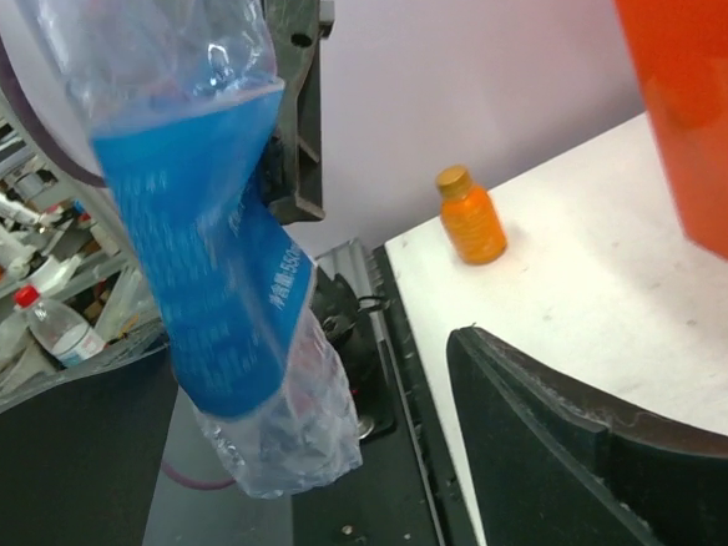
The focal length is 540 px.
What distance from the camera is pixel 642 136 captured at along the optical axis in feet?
2.386

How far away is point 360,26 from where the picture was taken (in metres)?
0.695

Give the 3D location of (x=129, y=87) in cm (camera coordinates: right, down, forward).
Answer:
(-4.0, -3.1, 8.8)

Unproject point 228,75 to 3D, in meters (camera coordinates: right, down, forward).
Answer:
(-0.026, -0.038, 0.102)

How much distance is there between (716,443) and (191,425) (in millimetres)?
714

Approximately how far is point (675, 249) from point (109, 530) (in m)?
0.589

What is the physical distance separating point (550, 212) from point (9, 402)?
27.02 inches

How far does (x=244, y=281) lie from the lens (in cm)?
11.2

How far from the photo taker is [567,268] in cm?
61.1

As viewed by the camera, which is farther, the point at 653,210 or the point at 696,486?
the point at 653,210

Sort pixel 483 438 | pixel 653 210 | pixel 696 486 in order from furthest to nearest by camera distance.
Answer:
pixel 653 210, pixel 483 438, pixel 696 486

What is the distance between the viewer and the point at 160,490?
0.638 metres

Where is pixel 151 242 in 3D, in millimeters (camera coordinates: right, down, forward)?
(-38, -6, 95)

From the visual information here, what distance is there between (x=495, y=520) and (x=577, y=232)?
581mm

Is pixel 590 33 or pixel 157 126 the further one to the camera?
pixel 590 33

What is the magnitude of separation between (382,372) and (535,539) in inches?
20.29

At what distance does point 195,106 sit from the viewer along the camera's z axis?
9.3 cm

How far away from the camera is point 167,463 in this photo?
0.673 meters

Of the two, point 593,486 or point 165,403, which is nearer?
point 593,486

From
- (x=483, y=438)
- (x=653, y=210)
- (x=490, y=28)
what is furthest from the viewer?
(x=490, y=28)

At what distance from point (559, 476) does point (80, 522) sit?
0.264 feet

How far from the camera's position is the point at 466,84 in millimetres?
755

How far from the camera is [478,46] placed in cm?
73.0
